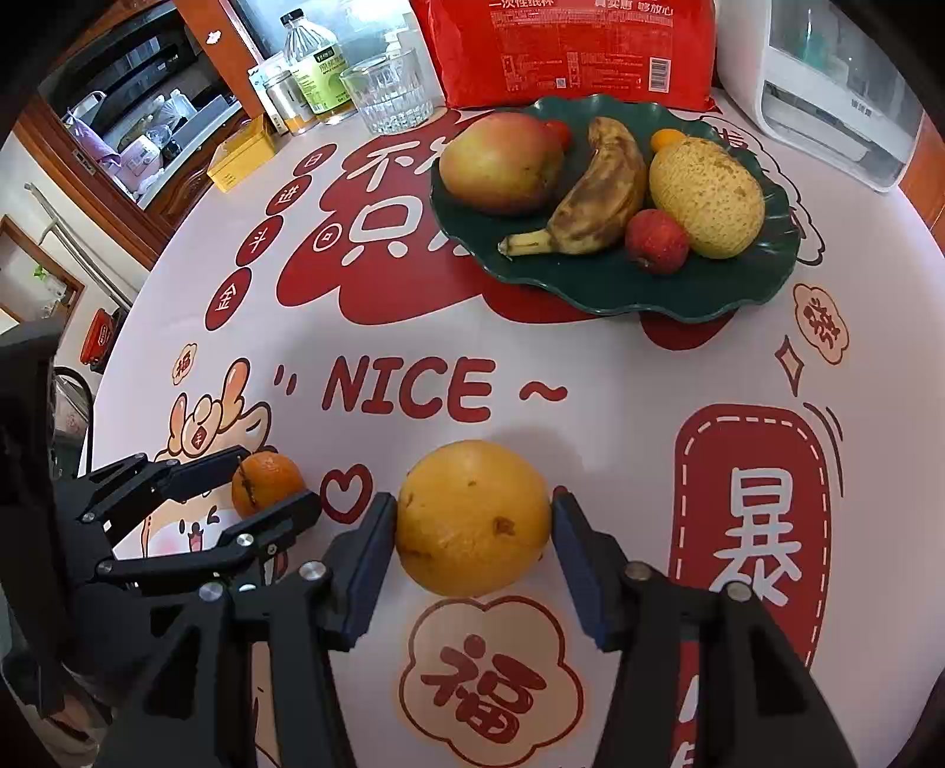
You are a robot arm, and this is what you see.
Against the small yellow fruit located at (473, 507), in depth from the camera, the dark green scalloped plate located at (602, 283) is farther.
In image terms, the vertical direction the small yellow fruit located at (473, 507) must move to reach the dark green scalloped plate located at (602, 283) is up.
